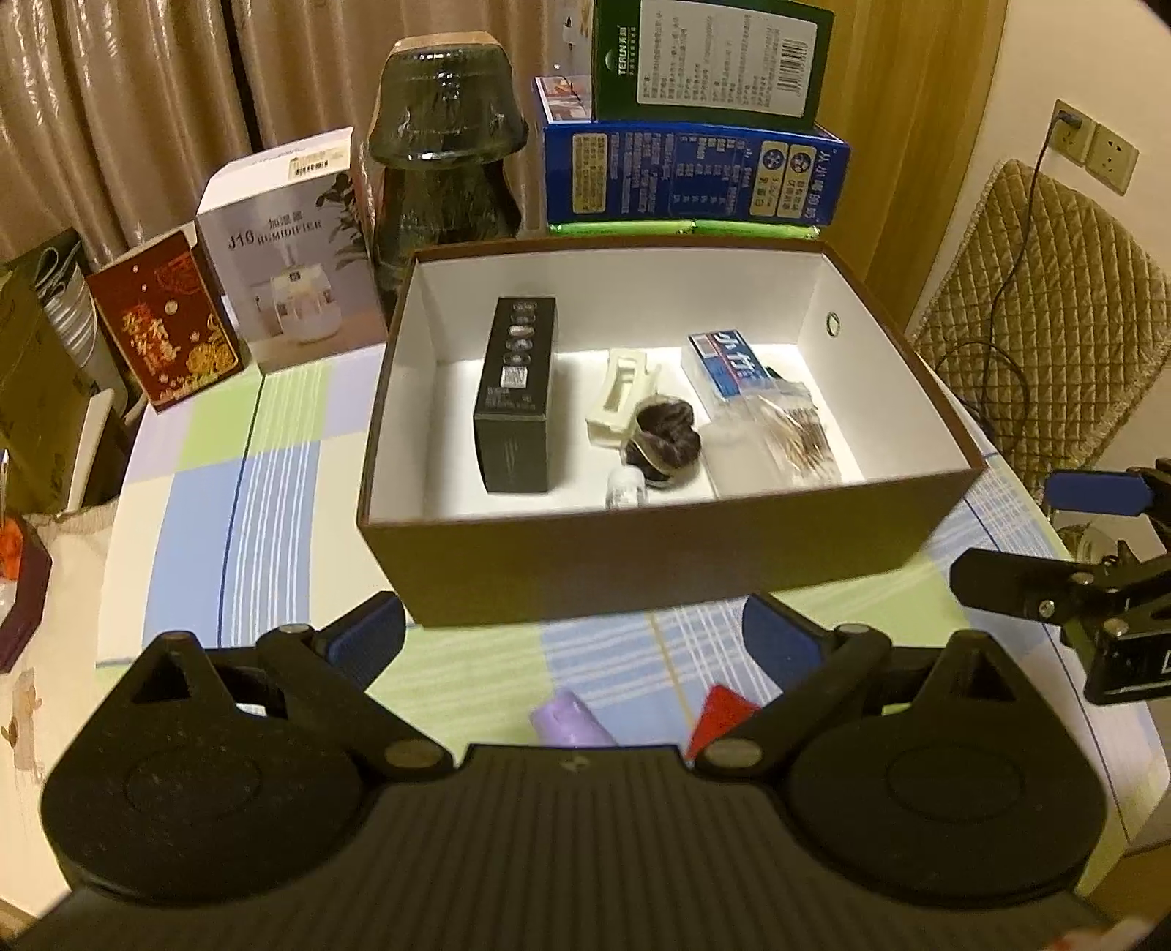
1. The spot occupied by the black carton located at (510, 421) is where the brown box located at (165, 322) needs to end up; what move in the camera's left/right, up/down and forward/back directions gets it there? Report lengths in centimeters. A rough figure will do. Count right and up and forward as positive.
(32, -10, -4)
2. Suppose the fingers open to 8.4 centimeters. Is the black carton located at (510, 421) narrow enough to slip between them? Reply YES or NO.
YES.
